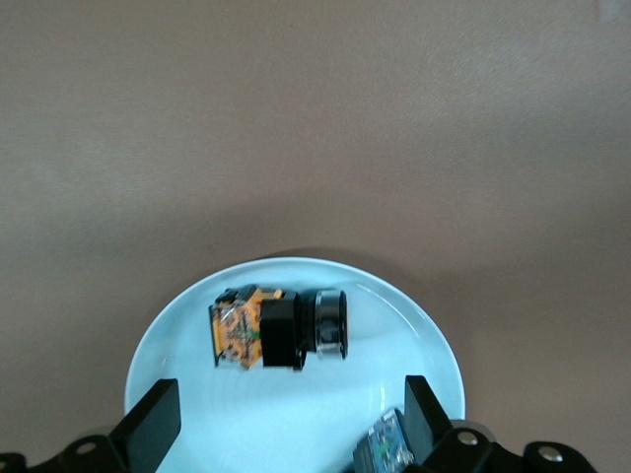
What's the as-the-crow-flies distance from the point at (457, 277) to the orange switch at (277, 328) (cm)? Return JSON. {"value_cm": 10.4}
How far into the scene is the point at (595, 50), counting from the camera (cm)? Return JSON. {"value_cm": 18.7}
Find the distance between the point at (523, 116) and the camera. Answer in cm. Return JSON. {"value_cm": 19.4}
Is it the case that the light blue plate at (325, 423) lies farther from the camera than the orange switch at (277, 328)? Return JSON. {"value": true}
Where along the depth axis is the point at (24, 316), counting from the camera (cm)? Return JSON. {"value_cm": 22.1}
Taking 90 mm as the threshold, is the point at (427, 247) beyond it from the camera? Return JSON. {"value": true}
